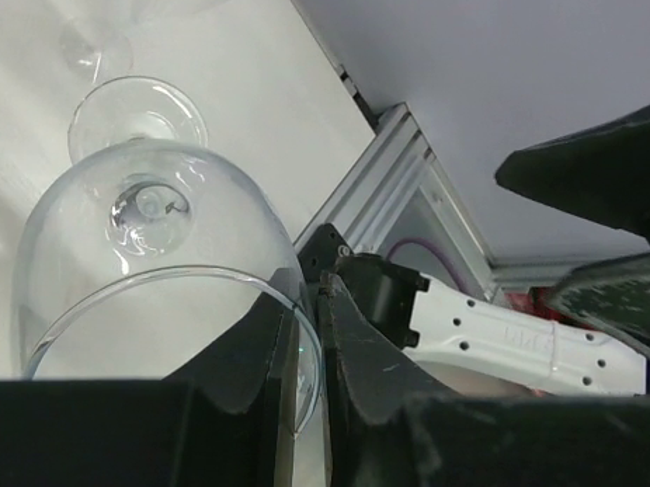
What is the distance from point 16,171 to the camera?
15.29 inches

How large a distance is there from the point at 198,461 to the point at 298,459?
54.5cm

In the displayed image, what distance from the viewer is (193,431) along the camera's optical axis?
0.034m

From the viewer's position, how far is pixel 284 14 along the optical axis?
1.902ft

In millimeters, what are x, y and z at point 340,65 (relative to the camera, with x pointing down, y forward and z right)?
(-217, 659, 18)

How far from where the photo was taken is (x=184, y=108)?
0.482 metres

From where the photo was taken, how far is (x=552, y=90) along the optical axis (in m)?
0.592

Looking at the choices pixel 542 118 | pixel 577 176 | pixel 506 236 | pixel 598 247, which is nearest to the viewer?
pixel 577 176

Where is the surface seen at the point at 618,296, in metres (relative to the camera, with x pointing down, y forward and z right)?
(0.015, 0.157, 0.082)

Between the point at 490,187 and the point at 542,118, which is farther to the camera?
the point at 490,187

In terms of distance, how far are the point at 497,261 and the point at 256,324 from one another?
30.22 inches

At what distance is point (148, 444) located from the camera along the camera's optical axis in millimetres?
32

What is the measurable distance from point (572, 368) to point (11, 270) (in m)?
0.430

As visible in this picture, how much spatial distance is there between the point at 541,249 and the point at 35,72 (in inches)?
25.66

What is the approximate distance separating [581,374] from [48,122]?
0.458m

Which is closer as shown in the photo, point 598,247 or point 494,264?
point 598,247

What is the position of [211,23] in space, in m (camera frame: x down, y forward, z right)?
(-0.212, 0.514, -0.109)

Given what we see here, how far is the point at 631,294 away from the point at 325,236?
17.19 inches

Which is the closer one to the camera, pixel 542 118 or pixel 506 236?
pixel 542 118

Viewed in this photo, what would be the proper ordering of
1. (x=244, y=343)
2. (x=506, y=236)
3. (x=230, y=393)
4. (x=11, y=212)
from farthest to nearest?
(x=506, y=236), (x=11, y=212), (x=244, y=343), (x=230, y=393)

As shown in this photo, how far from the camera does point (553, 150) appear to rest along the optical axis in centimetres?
19.6

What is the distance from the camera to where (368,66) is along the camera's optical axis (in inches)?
27.15

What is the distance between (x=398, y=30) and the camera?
63.1 centimetres
